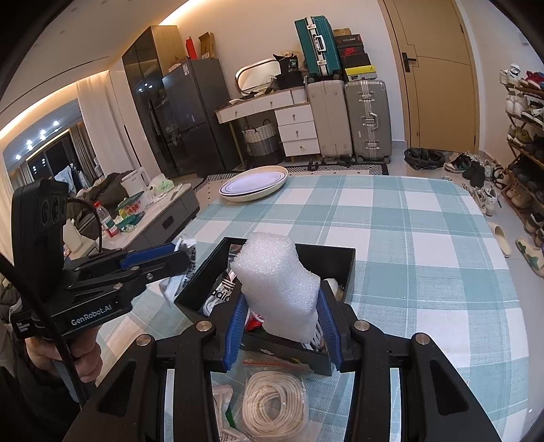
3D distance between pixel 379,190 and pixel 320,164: 1.51 m
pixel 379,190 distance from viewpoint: 0.43 m
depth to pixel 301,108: 1.57 m
